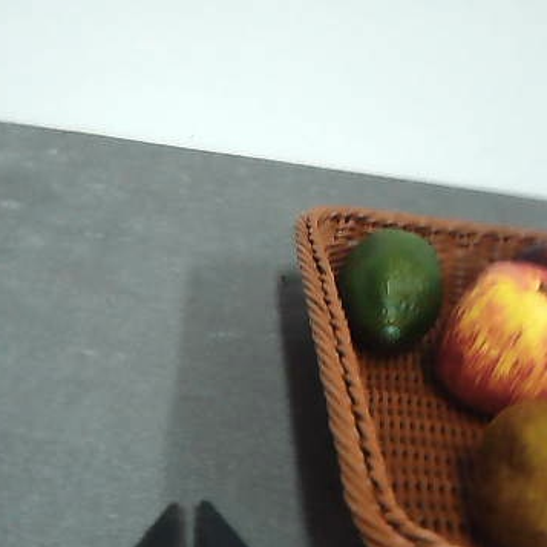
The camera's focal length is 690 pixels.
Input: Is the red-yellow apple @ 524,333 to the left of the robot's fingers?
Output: No
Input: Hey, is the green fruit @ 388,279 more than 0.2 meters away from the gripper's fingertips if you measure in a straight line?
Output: Yes
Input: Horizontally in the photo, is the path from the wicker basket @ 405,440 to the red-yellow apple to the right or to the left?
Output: right
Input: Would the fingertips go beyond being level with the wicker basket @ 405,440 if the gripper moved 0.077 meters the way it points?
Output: No
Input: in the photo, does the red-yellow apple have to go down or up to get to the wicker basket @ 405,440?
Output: down
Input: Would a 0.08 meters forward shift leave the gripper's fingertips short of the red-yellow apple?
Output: Yes
